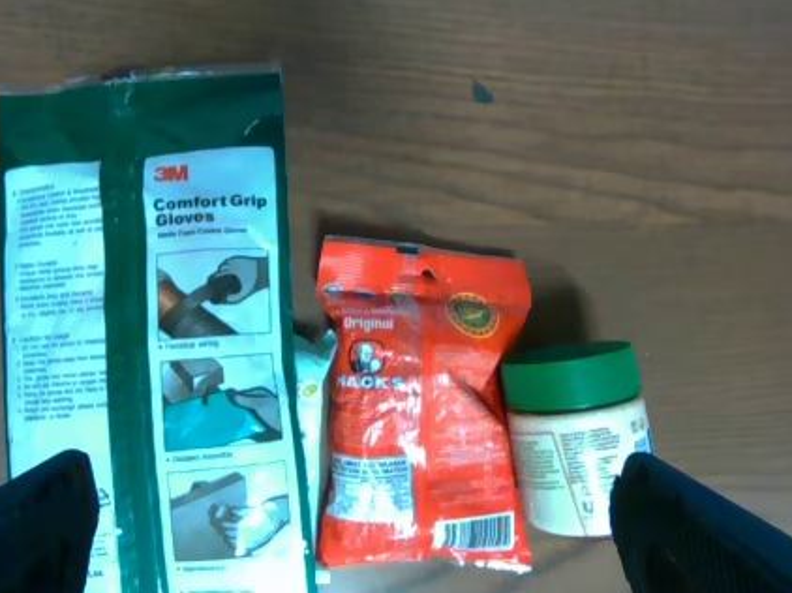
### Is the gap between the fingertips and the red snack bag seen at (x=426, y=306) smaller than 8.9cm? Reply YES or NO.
NO

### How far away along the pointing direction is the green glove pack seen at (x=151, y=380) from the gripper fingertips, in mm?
Close to 147mm.

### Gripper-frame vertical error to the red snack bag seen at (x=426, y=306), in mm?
For the arm to point straight at the red snack bag seen at (x=426, y=306), its up/down shift in the gripper's own frame is 76mm down.

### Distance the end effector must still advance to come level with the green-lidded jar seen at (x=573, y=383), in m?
About 0.160m, forward only.

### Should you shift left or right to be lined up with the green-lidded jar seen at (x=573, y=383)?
Right for the green-lidded jar seen at (x=573, y=383).

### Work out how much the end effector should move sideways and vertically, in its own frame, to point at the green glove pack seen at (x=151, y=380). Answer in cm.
Aligning the claw with the green glove pack seen at (x=151, y=380) in the end effector's frame takes 8.6cm to the left and 8.7cm down.

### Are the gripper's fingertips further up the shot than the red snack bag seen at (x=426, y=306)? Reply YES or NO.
NO.

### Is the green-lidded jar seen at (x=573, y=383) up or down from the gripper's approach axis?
In gripper coordinates, the vertical direction toward the green-lidded jar seen at (x=573, y=383) is down.

